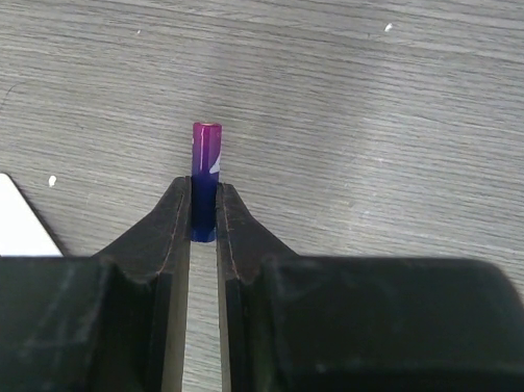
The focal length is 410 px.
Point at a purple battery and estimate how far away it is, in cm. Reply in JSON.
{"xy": [205, 132], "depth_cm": 14.0}
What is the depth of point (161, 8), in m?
0.188
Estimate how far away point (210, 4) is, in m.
0.186
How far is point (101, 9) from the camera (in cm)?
19.0
